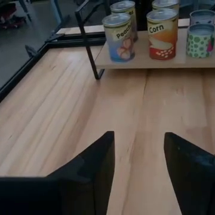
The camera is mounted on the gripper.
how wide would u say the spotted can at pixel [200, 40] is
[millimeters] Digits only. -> 60
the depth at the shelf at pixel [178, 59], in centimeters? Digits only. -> 47.2
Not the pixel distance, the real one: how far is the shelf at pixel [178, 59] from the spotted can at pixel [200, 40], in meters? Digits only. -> 0.064
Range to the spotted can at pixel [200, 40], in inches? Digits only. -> 17.2
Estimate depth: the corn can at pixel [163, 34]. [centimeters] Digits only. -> 43.1
